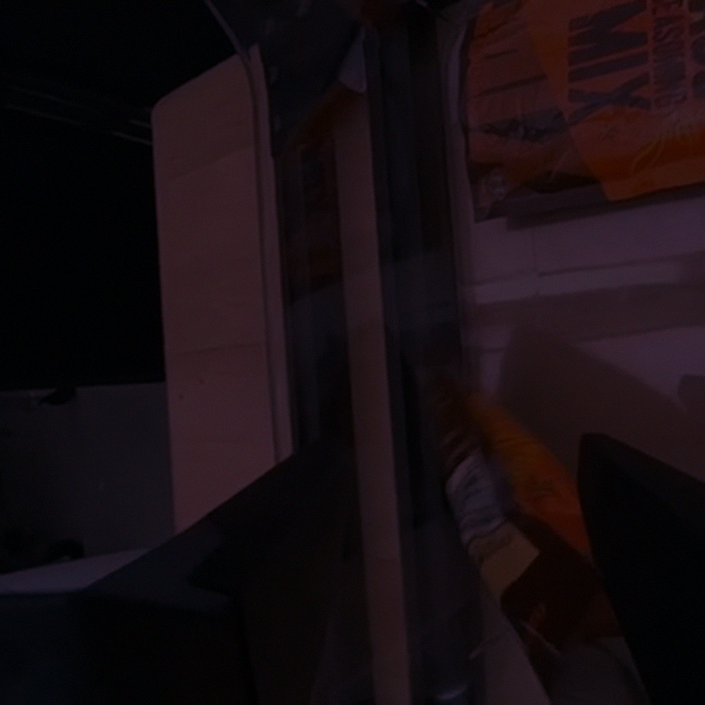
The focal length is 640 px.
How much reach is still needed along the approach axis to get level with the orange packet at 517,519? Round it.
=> Approx. 5 cm.
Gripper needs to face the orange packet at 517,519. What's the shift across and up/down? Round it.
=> Right: 2 cm; down: 4 cm.
